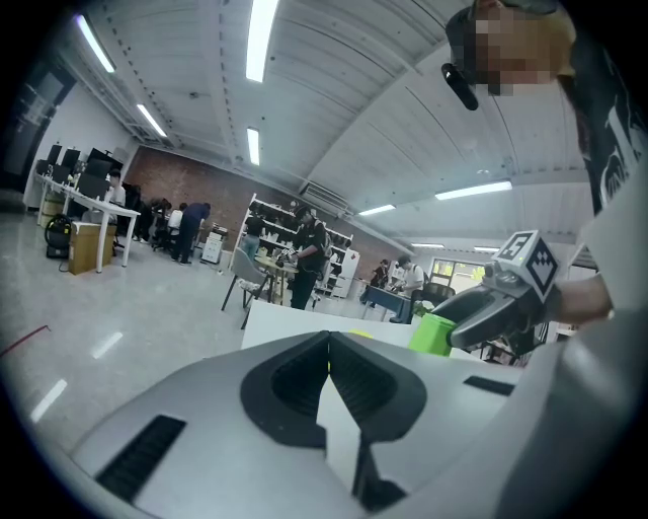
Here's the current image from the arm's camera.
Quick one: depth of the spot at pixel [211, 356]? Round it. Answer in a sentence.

It's roughly 0.9 m from the lens.

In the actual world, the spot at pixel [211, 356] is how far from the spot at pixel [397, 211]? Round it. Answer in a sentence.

I get 4.6 m.

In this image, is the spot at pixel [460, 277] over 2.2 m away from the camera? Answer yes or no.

yes

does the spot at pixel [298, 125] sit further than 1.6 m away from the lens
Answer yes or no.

yes

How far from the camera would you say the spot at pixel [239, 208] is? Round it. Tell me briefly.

Estimated at 3.8 m.

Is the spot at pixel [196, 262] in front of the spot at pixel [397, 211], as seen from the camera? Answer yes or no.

yes

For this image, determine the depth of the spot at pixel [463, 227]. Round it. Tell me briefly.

Around 3.2 m.

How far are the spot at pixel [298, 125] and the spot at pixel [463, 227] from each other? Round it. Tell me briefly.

About 4.4 m.

